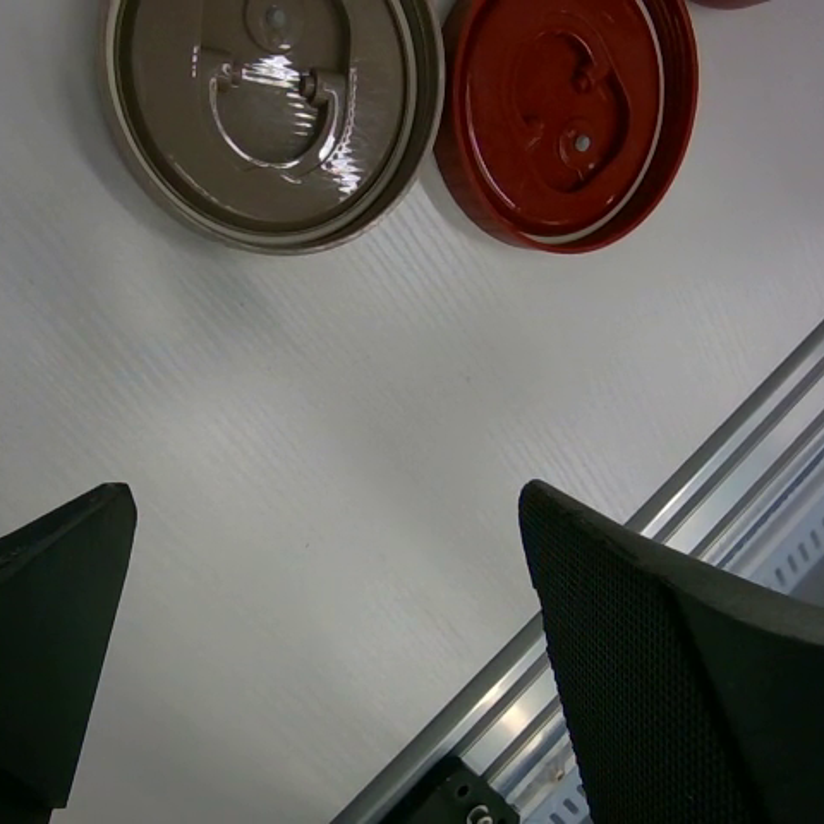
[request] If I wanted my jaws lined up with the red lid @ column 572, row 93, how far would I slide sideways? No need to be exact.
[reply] Around 100 millimeters to the right.
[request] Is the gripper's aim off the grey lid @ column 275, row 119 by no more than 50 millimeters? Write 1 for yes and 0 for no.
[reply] 1
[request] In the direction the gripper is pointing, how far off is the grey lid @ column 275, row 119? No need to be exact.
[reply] It's 141 millimeters.
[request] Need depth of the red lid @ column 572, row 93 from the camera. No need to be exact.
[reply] 267 millimeters or so.
